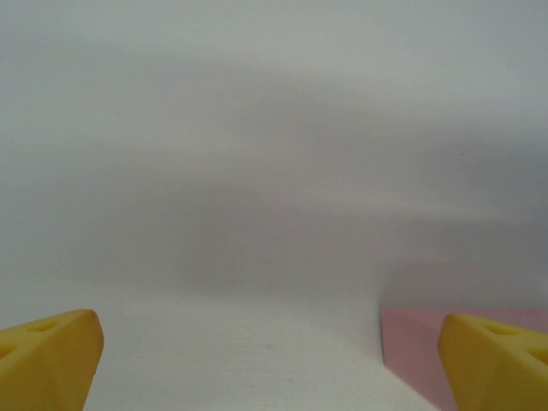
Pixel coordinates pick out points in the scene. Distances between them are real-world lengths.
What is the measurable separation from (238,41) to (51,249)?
21.4 centimetres

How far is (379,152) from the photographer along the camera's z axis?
0.28 m

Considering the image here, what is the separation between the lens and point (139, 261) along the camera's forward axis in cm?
22.0

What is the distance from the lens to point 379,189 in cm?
26.8

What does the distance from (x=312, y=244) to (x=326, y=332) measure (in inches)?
2.41

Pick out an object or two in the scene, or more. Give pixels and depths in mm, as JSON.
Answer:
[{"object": "box", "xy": [410, 342], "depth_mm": 231}]

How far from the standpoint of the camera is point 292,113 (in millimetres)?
273

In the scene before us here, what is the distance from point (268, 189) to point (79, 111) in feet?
0.49

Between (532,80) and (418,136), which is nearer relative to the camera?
(418,136)

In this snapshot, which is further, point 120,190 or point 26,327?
point 120,190

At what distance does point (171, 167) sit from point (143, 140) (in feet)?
0.10

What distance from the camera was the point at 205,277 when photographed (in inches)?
8.86

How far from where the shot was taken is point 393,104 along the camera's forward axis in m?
0.29

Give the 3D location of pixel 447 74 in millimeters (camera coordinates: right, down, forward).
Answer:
(168, -125, 317)

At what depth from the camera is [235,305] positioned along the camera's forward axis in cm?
22.3

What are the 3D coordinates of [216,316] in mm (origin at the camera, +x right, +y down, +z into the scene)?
(-36, 72, 219)

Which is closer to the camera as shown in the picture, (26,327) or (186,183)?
(26,327)

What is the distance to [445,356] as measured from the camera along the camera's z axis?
9.2 cm
